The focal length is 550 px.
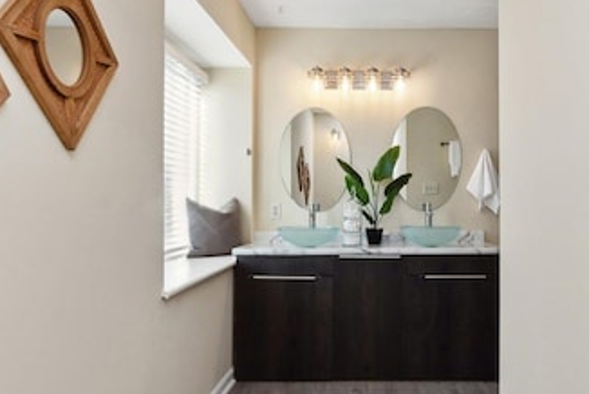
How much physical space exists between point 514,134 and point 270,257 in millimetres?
2152

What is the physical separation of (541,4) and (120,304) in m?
1.72

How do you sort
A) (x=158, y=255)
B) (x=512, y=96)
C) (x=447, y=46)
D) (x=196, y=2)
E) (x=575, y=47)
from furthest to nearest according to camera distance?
(x=447, y=46)
(x=196, y=2)
(x=158, y=255)
(x=512, y=96)
(x=575, y=47)

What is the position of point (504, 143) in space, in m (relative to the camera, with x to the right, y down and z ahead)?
(0.79, -0.20, 1.98)

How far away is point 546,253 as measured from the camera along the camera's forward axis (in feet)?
4.95

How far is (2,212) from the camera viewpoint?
1.45 metres

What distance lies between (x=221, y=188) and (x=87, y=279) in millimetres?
2490

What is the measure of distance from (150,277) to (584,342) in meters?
1.69

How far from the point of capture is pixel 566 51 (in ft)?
4.40

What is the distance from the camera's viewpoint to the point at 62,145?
67.4 inches

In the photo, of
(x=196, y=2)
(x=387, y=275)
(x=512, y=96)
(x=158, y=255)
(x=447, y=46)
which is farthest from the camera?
(x=447, y=46)

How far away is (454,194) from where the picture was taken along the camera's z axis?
166 inches

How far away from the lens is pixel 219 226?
3.97 m

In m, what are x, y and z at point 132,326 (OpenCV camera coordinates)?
(-0.60, 0.49, 2.19)

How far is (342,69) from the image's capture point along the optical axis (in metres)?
4.29

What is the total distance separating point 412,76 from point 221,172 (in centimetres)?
166

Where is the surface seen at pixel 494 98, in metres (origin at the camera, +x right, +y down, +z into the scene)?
(1.57, -0.77, 4.17)

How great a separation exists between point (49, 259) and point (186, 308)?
126cm

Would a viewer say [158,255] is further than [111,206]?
Yes

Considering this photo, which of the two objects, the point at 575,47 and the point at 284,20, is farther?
the point at 284,20

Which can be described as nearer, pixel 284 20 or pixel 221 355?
pixel 221 355

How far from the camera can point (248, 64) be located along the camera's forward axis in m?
4.18

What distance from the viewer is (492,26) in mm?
4136
